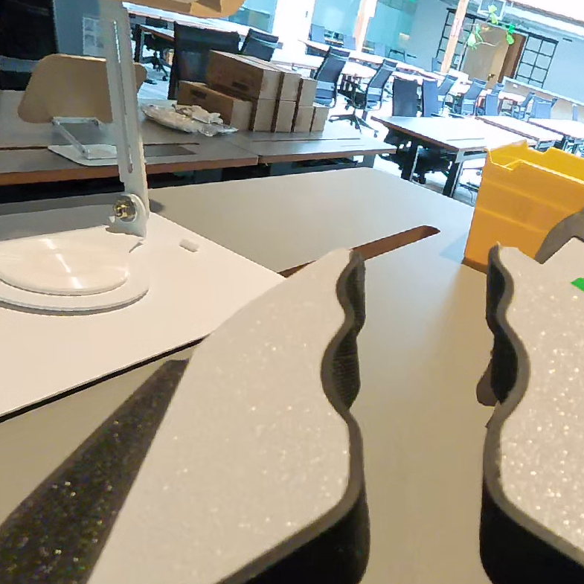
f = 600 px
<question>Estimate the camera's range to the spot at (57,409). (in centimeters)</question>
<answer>about 26 cm</answer>
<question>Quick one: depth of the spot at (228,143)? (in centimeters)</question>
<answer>about 249 cm</answer>
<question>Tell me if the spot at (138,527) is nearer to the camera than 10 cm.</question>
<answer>yes</answer>
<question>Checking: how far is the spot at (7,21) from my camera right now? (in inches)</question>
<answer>about 133 in</answer>
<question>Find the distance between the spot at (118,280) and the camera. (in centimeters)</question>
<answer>about 35 cm</answer>
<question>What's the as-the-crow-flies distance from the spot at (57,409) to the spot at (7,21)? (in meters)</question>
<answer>about 3.62 m</answer>
